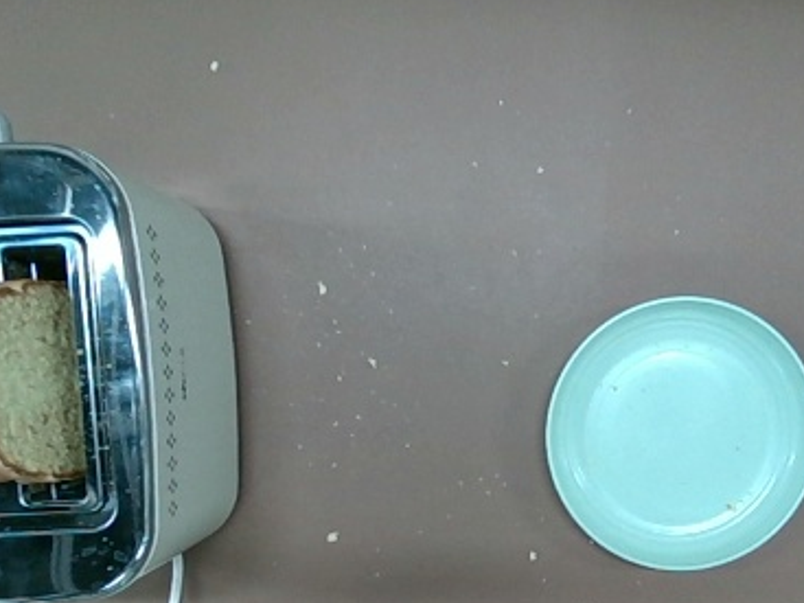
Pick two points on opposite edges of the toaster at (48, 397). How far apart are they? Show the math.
Actual size ≈ 24.5 cm
Opposite edges: (26, 144), (66, 600)
Size in the image = √((66 − 26)² + (600 − 144)²) = 458 px
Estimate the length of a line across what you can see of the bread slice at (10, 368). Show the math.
Actual size ≈ 10.0 cm
Opposite edges: (1, 284), (22, 480)
Size in the image = √((22 − 1)² + (480 − 284)²) = 197 px
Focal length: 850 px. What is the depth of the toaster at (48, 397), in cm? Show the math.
Depth = focal length × actual size / size in the image = 850 × 24.5 / 458 = 45.5 cm
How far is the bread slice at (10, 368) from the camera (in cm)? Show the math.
Depth = focal length × actual size / size in the image = 850 × 10.0 / 197 = 43.1 cm
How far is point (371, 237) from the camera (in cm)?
62.2
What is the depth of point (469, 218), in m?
0.621
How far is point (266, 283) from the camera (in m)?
0.624
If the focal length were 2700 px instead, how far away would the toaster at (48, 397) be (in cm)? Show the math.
Depth = focal length × actual size / size in the image = 2700 × 24.5 / 458 = 144.4 cm
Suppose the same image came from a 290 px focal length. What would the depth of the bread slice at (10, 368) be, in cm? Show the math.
Depth = focal length × actual size / size in the image = 290 × 10.0 / 197 = 14.7 cm
